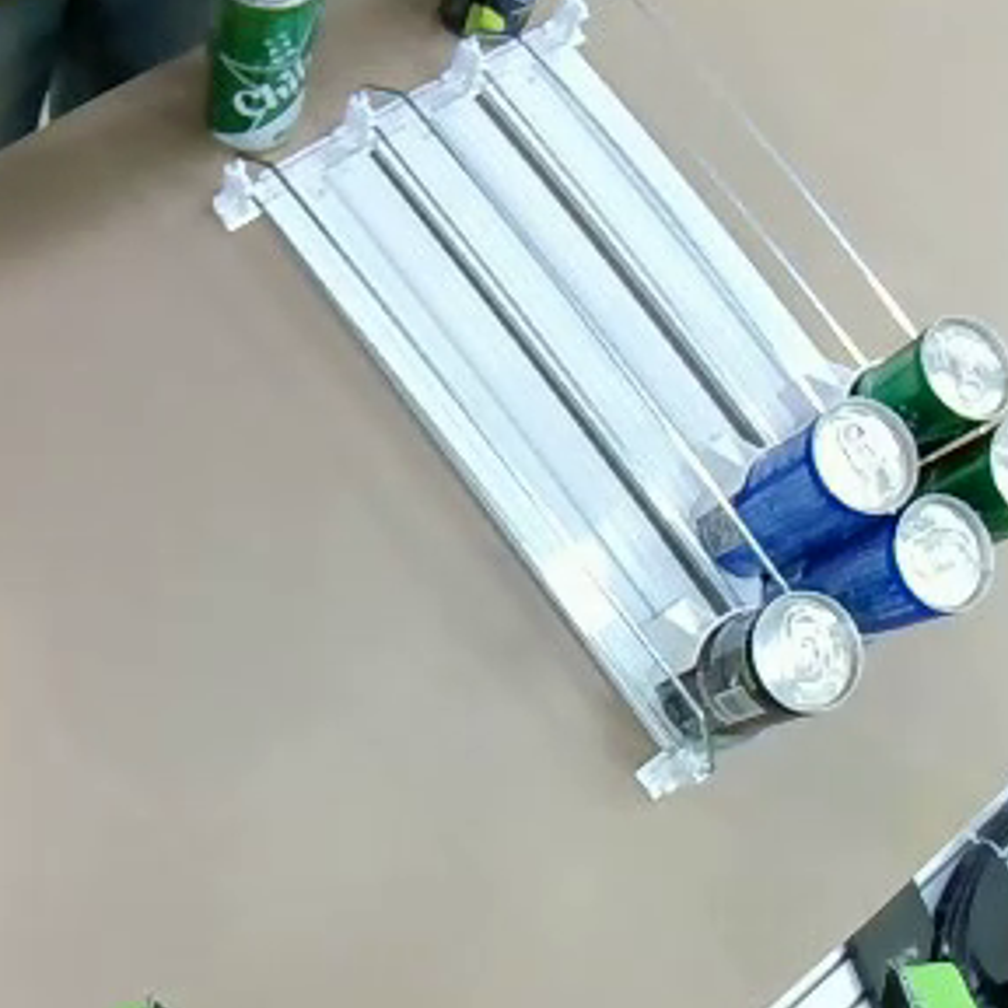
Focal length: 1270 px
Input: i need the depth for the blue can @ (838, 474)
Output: I'd estimate 20.2 in.
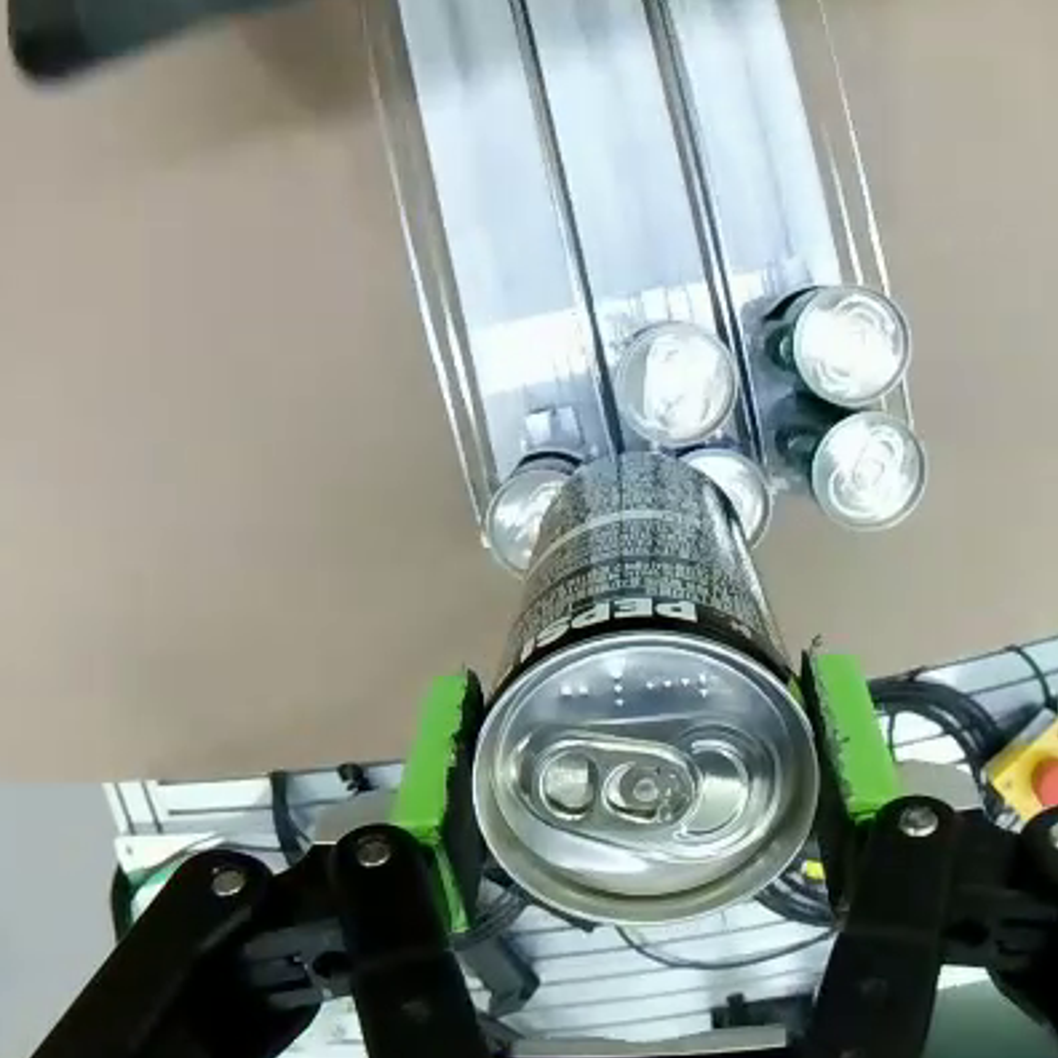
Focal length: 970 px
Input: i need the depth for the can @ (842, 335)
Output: I'd estimate 15.7 in.
